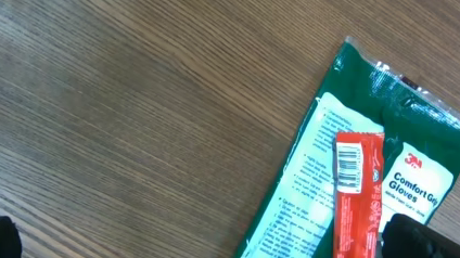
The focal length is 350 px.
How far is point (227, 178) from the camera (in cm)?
23.9
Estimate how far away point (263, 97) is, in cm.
24.3
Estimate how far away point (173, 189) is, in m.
0.232
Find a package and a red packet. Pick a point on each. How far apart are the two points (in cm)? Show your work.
Package: pixel (368, 101), depth ≈ 25.4 cm
Red packet: pixel (358, 146), depth ≈ 23.7 cm
Offset across the image ≈ 3.5 cm
Depth offset = 25.4 - 23.7 = 1.7 cm
Straight-line distance = √(offset across the image² + depth offset²) = √(3.5² + 1.7²) = 3.9 cm
